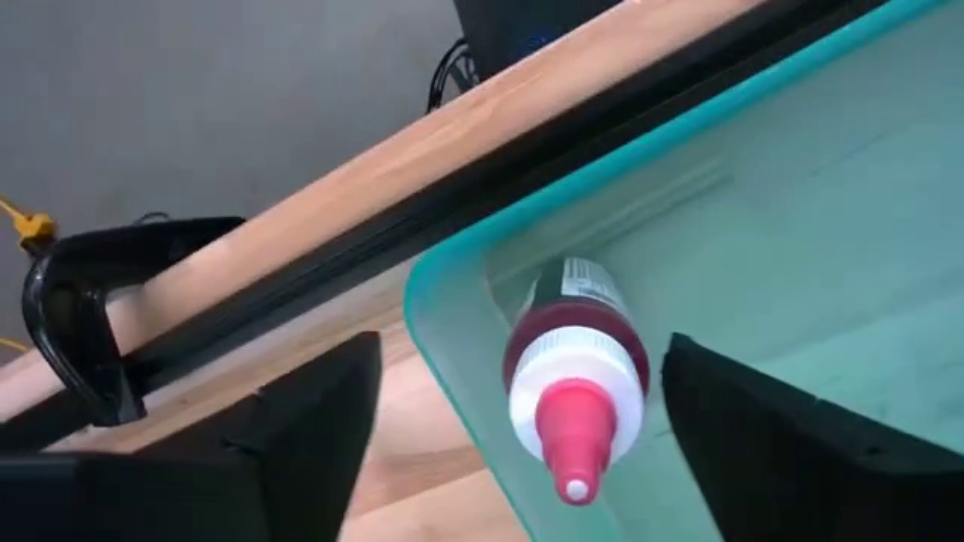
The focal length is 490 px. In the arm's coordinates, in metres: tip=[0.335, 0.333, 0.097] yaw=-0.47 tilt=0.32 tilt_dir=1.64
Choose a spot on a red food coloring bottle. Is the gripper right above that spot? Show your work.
Red food coloring bottle: at (573, 374)
Spot straight below the gripper: (530, 359)
Error right in the image ≈ 0.009 m
Error up in the image ≈ 0.001 m
Image right, in the arm's axes = (cos(yaw), sin(yaw)) = (cos(-0.47), sin(-0.47)) = (0.892, -0.453)
Image up, in the arm's axes = (-sin(yaw), cos(yaw)) = (0.453, 0.892)
Move = error right × image right + error up × image up = 0.009 × (0.892, -0.453) + 0.001 × (0.453, 0.892) = (0.008, -0.003) m
Target = tip + move = (0.335, 0.333) + (0.008, -0.003) = (0.343, 0.330) m
Length of the move = √(0.008² + (-0.003)²) = 0.009 m
Lined up (within 0.02 m)? 0.009 < 0.02, so yes
